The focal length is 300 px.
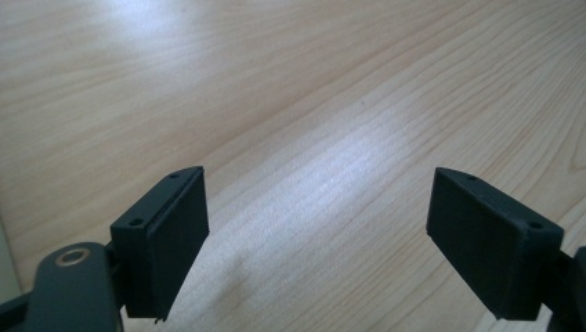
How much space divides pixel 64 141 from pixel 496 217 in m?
0.20

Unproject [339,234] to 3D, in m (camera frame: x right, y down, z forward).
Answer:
(0.022, 0.033, 0.144)

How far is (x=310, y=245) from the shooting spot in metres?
0.14

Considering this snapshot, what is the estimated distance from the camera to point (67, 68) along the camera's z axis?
0.19 metres

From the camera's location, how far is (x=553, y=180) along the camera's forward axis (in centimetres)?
16.4

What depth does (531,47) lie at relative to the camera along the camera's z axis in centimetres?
22.1

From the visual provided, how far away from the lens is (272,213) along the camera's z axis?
0.486 feet

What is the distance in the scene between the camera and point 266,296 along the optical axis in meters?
0.13

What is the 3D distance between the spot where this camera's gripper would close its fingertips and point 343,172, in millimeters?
51

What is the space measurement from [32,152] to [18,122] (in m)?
0.03

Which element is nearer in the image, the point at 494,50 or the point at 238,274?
the point at 238,274

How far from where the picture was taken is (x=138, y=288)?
0.07m

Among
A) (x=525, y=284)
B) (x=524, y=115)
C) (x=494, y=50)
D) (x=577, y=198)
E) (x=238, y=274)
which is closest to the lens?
(x=525, y=284)

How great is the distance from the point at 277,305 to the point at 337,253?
1.39 inches

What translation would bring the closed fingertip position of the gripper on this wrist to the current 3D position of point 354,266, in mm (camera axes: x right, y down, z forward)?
(19, 38, 24)

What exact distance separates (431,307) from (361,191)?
0.198 ft

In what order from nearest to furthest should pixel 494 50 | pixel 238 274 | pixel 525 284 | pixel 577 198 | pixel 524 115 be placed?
1. pixel 525 284
2. pixel 238 274
3. pixel 577 198
4. pixel 524 115
5. pixel 494 50

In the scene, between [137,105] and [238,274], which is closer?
[238,274]

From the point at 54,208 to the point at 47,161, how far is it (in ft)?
0.10

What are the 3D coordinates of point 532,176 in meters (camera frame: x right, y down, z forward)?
(0.133, 0.006, 0.164)

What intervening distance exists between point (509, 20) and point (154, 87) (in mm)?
273

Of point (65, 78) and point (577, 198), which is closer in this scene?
point (577, 198)

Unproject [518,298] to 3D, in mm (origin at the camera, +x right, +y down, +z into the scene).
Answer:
(52, 30, 68)

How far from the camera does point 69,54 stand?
0.647 ft

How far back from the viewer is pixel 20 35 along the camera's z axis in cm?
20.5

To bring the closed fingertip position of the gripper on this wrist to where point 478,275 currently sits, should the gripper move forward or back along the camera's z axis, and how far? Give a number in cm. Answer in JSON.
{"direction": "back", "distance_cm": 3.6}

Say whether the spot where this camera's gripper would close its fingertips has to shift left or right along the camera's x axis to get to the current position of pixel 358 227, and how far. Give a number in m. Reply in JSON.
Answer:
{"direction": "right", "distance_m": 0.022}
